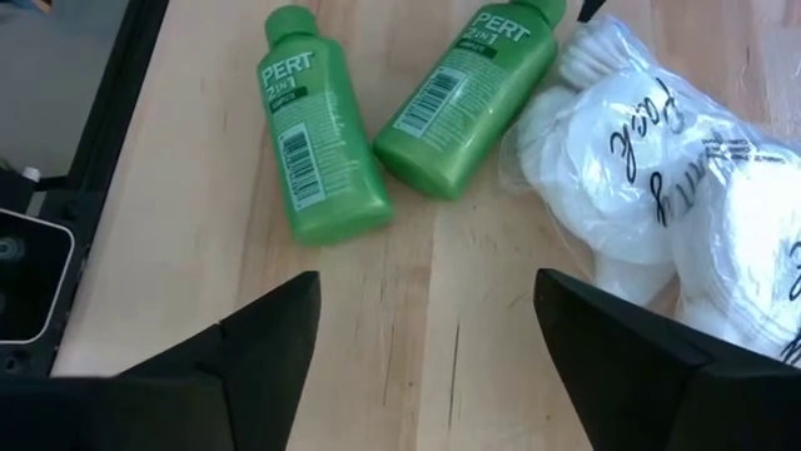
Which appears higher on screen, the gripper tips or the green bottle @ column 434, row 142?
The green bottle @ column 434, row 142 is higher in the picture.
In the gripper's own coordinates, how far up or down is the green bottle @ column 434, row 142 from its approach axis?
Go 32 millimetres up.
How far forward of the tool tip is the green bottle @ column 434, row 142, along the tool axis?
Still 45 millimetres.
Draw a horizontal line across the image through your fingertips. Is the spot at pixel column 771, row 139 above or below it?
In the image, the spot at pixel column 771, row 139 is above the fingertips.
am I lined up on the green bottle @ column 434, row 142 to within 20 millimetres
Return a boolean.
false
